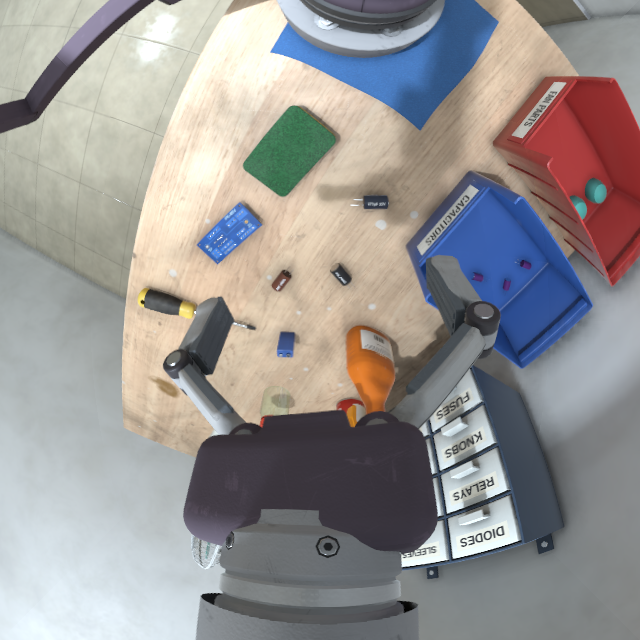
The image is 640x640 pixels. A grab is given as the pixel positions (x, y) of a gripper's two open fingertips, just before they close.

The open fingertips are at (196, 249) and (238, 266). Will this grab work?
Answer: No

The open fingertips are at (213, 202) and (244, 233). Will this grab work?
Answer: No

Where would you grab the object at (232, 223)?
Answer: [[213, 216], [245, 248]]

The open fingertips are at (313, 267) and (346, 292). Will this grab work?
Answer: No

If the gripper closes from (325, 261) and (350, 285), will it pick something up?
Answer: Yes

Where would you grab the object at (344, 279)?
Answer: [[331, 280], [351, 263]]

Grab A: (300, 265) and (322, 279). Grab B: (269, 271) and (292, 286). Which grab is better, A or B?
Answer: B

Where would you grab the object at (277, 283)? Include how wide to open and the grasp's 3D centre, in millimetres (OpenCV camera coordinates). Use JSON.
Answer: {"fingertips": [[271, 270], [293, 283]], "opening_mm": 39, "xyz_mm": [-54, -63, 421]}

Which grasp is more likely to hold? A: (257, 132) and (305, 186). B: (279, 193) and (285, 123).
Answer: A

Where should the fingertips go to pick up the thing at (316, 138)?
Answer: [[261, 128], [318, 172]]

